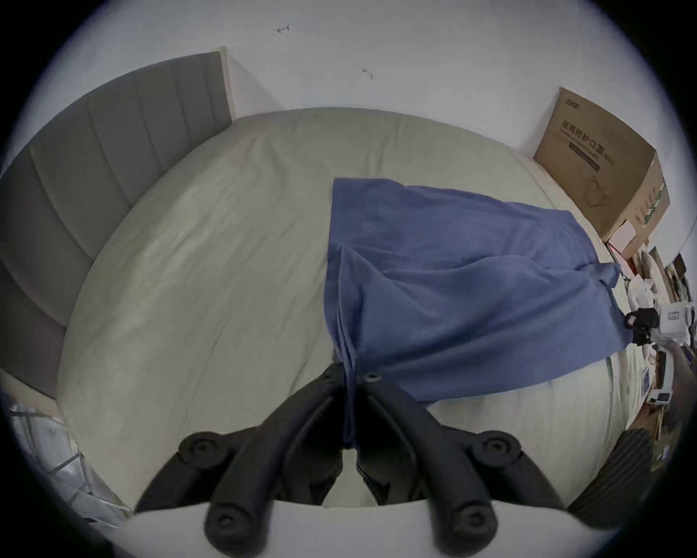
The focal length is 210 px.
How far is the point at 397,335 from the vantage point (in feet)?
0.55

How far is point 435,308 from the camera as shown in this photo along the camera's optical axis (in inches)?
7.12

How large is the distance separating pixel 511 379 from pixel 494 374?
0.02m

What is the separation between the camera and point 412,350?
165 mm

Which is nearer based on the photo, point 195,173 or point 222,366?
point 222,366

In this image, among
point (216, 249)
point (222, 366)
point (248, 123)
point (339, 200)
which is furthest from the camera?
point (248, 123)

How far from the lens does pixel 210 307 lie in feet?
0.58

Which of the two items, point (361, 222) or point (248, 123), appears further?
point (248, 123)

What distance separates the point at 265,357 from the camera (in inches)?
6.13

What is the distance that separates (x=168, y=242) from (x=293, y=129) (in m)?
0.45

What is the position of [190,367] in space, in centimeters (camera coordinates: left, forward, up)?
(14.6, 14.3, -8.0)

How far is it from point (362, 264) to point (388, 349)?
0.08 m

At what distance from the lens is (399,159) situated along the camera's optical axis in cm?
36.1

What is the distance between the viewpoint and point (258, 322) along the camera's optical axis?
0.566 ft

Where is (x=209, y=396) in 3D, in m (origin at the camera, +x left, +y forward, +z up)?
(0.119, 0.132, -0.100)

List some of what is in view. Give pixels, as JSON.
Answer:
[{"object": "grey padded headboard", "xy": [94, 181]}]

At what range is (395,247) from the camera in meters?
0.22

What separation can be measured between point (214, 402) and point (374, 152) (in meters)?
0.47
